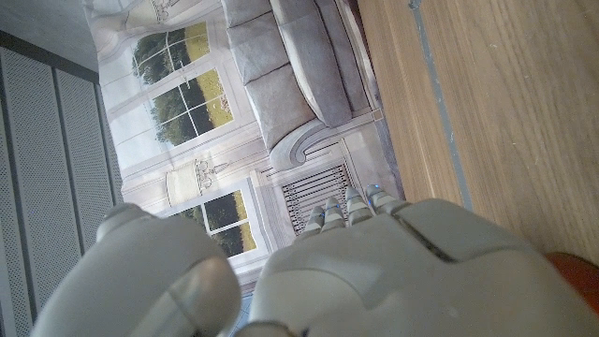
1. distance camera pixel (225,58)
Give it in inches. Roughly is fine. Just the number.
24
2. Estimate the extra distance from the camera to pixel (71,121) compared with pixel (419,45). Give it in inches. Roughly is fine. Just the number.
35
3. What distance is pixel (80,228) from the camera at? Give it in inches. Roughly is fine. Just the number.
43
